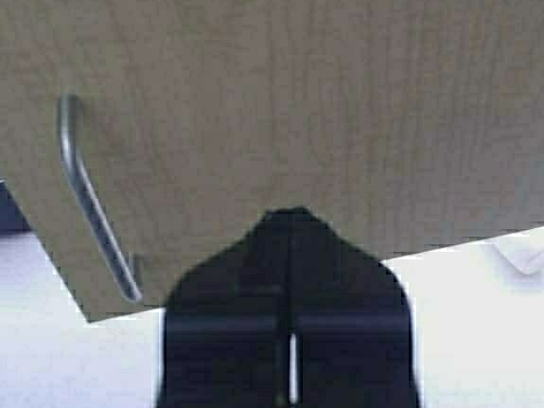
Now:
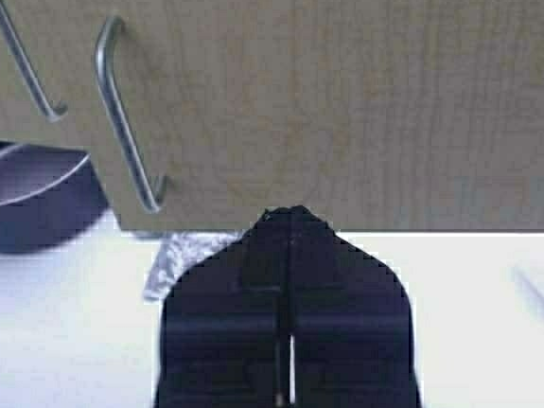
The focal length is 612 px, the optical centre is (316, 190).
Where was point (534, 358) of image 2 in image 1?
[502, 319]
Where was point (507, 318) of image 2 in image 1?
[477, 284]
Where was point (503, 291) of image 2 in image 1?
[473, 259]
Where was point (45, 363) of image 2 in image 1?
[33, 340]
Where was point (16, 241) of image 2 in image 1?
[0, 224]
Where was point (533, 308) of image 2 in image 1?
[501, 273]
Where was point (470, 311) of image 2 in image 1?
[442, 279]
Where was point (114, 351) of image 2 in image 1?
[100, 326]
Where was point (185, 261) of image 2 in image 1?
hidden
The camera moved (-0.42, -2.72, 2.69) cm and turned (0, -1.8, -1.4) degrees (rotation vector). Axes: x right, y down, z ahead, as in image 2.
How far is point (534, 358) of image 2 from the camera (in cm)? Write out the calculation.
In image 1: (502, 319)
Lens distortion: small
With the camera's turn undone = (502, 319) rotated by (0, 1.8, 1.4) degrees = (520, 325)
Disparity in y = 325 - 358 = -33 px
Pixels from centre = 325 - 190 = 135 px
Depth = (focal length × move down - pixels from centre × move ahead) / disparity = (612 × (-2.72) - 135 × 2.69) / (-33) = (-1664.64 - 363.15) / (-33) = -2027.79 / (-33) = 61.4 cm
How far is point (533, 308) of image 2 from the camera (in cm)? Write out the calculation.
In image 1: (501, 273)
Lens distortion: small
With the camera's turn undone = (501, 273) rotated by (0, 1.8, 1.4) degrees = (520, 279)
Disparity in y = 279 - 308 = -29 px
Pixels from centre = 279 - 190 = 89 px
Depth = (focal length × move down - pixels from centre × move ahead) / disparity = (612 × (-2.72) - 89 × 2.69) / (-29) = (-1664.64 - 239.41) / (-29) = -1904.05 / (-29) = 65.7 cm
